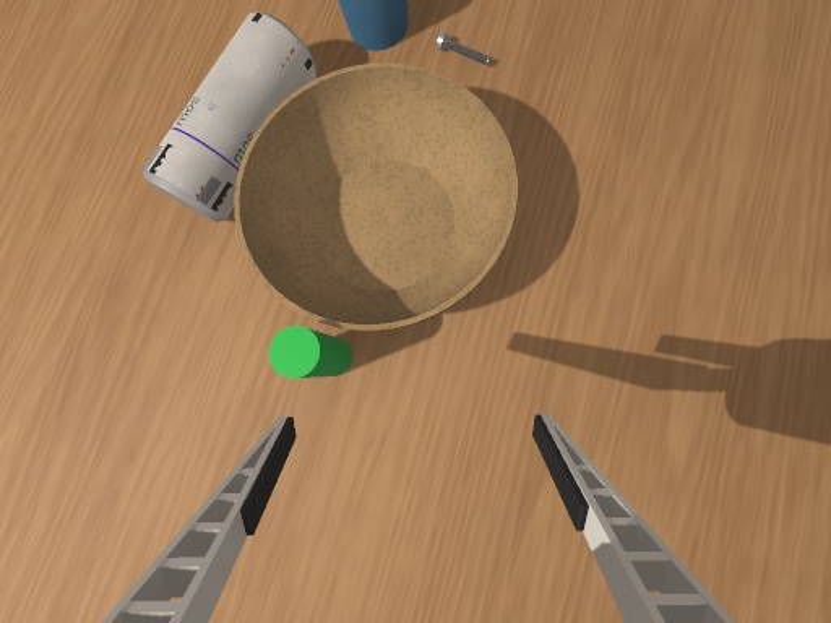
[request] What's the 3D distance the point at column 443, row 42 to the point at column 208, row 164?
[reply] Around 0.19 m.
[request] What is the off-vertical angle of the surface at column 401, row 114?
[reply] Around 33°.
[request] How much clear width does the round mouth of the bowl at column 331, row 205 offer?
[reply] Around 0.16 m.
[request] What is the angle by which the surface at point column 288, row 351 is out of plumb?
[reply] Around 90°.
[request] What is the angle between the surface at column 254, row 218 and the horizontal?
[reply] Around 77°.
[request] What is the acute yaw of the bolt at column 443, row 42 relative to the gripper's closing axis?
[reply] Around 31°.
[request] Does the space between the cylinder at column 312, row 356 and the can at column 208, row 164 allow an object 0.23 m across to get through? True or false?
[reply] False.
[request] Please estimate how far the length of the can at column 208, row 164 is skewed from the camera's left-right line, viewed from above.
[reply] Around 61°.
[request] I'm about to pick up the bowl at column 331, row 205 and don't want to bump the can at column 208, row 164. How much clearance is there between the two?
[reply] Around 0.02 m.
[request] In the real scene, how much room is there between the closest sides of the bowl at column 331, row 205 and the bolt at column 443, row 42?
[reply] Around 0.07 m.
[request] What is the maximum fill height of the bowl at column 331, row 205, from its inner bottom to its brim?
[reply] Around 0.05 m.
